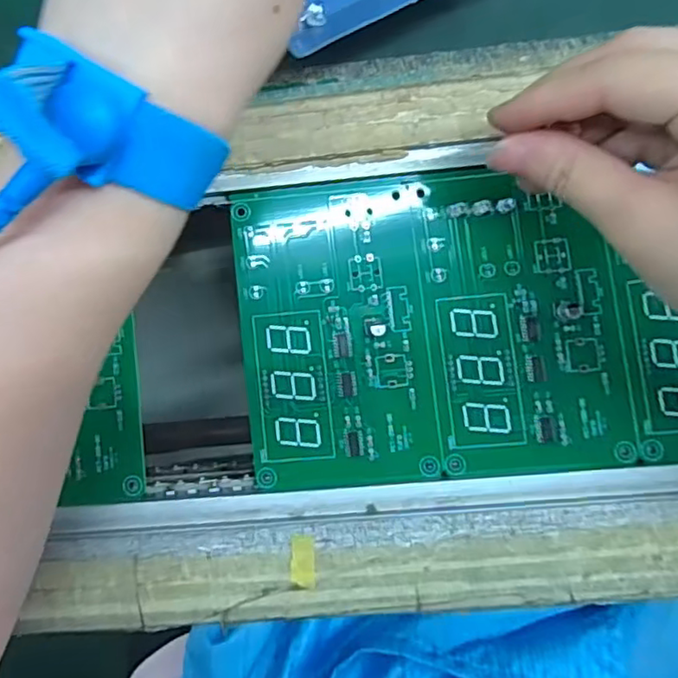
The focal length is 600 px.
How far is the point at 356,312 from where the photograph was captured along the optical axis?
26.3cm

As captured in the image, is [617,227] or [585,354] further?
[585,354]

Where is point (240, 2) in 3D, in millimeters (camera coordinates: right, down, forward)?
(-21, -75, 123)

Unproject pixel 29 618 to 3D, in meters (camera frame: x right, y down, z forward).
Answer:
(-0.126, 0.112, 0.243)

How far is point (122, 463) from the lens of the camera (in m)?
0.255

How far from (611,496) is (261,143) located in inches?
7.67

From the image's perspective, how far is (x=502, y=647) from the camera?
1.234 feet

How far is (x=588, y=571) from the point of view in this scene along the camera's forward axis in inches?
10.61

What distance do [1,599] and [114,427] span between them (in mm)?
82

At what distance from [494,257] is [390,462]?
0.096m

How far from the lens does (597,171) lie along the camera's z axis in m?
0.206

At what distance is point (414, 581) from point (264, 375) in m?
0.096

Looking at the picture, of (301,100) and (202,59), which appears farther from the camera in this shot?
(301,100)

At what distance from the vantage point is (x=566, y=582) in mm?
269

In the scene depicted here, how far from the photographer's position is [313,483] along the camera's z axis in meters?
0.266

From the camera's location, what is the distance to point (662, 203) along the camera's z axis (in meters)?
0.194

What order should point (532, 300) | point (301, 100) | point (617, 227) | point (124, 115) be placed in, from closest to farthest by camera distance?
point (124, 115) → point (617, 227) → point (301, 100) → point (532, 300)

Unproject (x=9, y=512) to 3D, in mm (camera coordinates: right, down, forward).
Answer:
(-95, 50, 167)

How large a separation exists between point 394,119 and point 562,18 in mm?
83

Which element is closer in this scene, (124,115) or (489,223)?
(124,115)

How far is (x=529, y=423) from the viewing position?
0.903 feet

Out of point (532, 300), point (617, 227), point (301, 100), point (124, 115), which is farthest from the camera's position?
point (532, 300)
